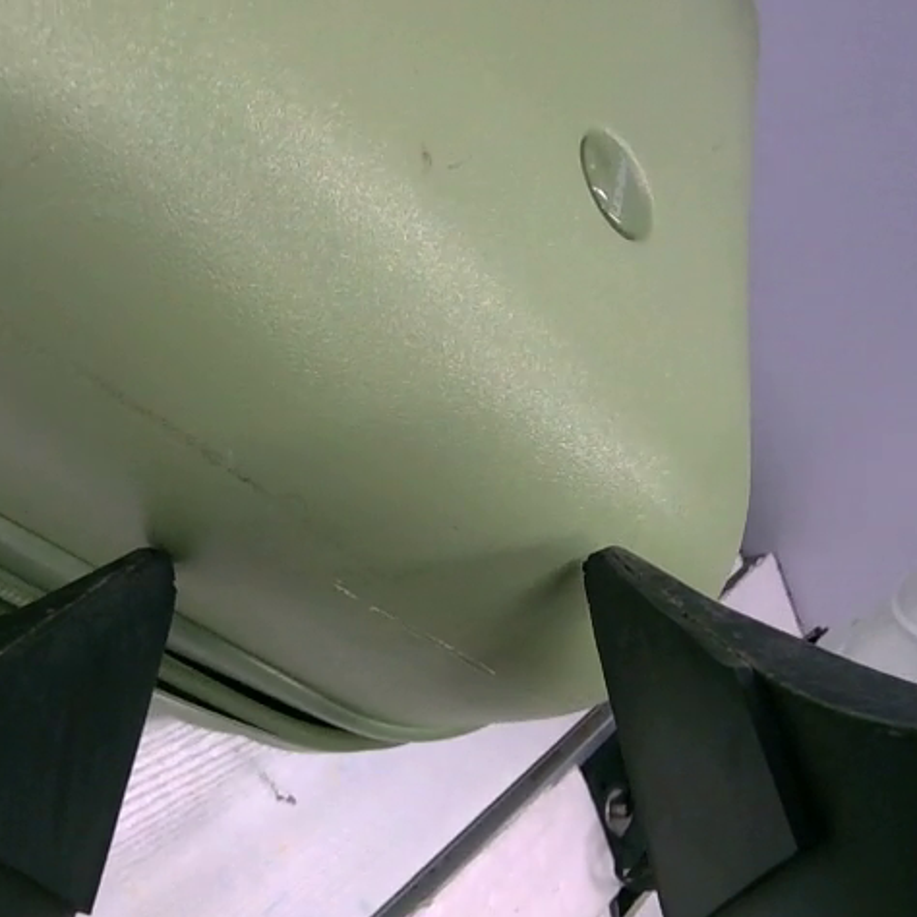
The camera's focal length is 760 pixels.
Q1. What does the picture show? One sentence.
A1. Two dark gripper fingers are beside a smooth, rounded, pale green object with an oval mark and some scuffs, with a whitish surface below and a purplish-grey area on the right.

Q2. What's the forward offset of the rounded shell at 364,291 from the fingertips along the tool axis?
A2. ~1.7 centimeters.

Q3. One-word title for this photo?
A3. Gripper

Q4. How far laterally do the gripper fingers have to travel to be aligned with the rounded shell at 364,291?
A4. 0.1 centimeters to the left.

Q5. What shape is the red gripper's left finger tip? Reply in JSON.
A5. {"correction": "the gripper is black, not red", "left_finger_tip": "pointed"}

